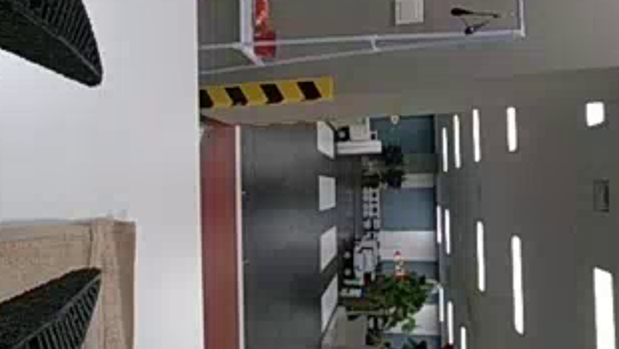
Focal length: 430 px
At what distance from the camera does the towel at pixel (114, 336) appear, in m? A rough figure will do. 0.37 m
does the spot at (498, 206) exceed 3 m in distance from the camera yes
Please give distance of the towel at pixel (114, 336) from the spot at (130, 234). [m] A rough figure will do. 0.09 m
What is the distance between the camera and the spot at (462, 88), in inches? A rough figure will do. 84 in
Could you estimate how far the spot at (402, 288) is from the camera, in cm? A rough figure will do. 915 cm
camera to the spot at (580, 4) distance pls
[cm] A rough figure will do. 192 cm
